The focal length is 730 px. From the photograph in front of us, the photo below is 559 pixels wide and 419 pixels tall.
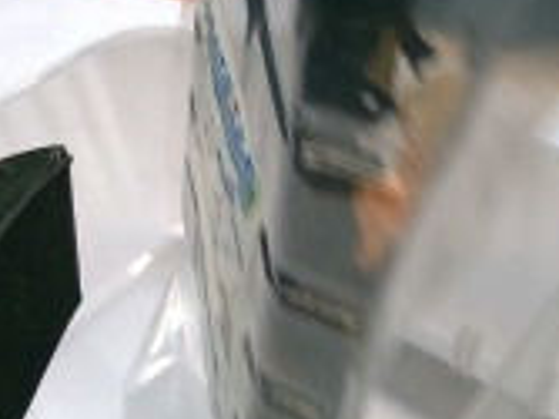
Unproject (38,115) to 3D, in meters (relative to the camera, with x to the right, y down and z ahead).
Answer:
(-0.083, -0.032, 0.246)

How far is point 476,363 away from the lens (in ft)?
0.77

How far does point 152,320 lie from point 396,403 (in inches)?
3.78

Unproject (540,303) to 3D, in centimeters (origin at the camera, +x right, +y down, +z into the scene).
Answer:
(7.6, 2.7, 21.3)

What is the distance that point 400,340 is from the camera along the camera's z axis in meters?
0.25

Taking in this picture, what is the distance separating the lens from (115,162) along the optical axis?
27.3 centimetres

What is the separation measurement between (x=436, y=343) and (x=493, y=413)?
0.03 m

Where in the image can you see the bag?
[353,129]

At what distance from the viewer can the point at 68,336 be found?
275mm

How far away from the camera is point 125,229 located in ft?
0.94

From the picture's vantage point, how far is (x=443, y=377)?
239 millimetres

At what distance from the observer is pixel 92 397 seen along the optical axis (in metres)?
0.26

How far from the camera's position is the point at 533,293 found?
213 millimetres
